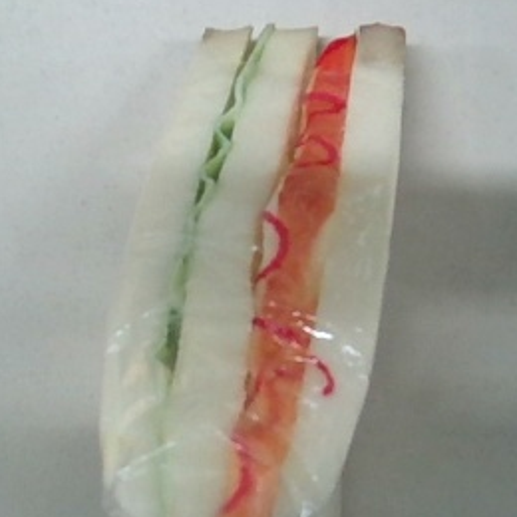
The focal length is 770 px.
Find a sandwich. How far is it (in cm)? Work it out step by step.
Location: (249, 341)
Endpoints: (108, 347), (367, 386)
Apparent size = √((367 − 108)² + (386 − 347)²) = 262 px
Actual size ≈ 4.4 cm
Distance = focal length × actual size ÷ apparent size = 770 × 4.4 ÷ 262 = 12.9 cm
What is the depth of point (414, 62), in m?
0.192
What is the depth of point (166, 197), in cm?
14.4
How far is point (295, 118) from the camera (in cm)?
15.2
